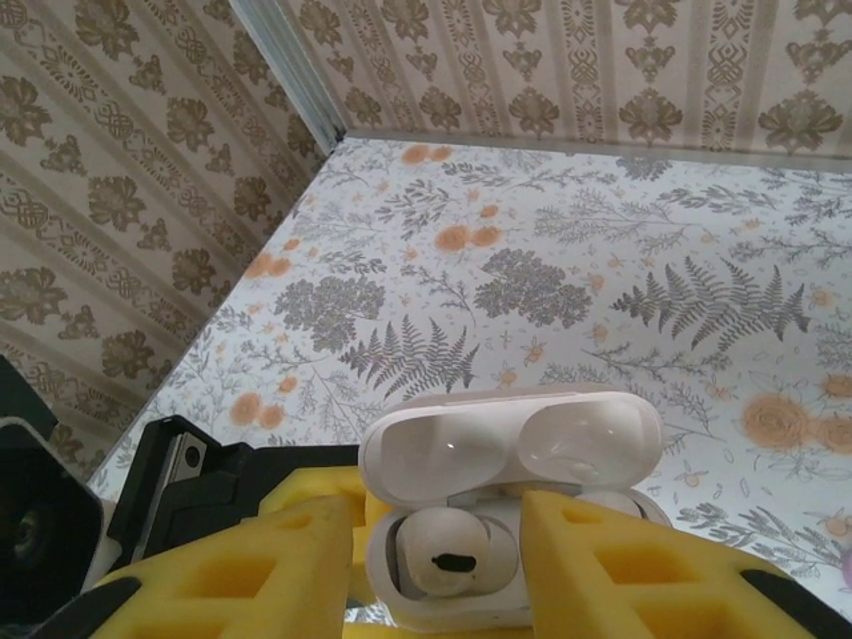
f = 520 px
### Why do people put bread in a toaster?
They do it to make the bread warm, brown and crisp.

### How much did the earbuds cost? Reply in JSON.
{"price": null, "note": "can't tell from the photo"}

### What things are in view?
In view are an open white earbud case, yellow gripper fingers, some black equipment, a surface with a floral print and patterned wallpaper.

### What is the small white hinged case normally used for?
It is normally used for storing and charging wireless earbuds.

